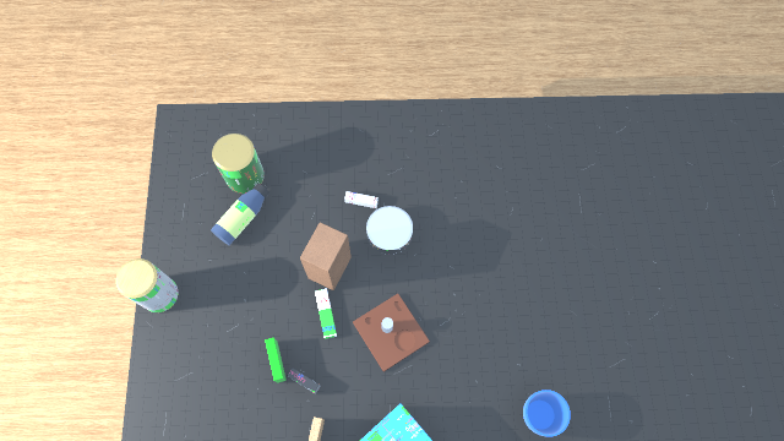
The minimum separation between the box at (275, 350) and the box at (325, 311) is 3.2in.
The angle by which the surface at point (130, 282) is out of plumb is 90°.
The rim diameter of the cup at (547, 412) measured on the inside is 2.6in.
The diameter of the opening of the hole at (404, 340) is 1.4in.
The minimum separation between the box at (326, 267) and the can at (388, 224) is 1.7in.
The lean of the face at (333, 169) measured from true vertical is 90°.
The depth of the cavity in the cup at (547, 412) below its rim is 2.1in.
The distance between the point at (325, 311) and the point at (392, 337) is 5.0in.
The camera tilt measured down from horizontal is 70°.
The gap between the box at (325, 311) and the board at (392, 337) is 1.3in.
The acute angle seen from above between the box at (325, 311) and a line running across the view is 76°.
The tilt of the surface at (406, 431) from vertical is 90°.
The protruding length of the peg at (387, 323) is 1.6in.
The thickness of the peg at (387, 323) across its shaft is 0.8in.
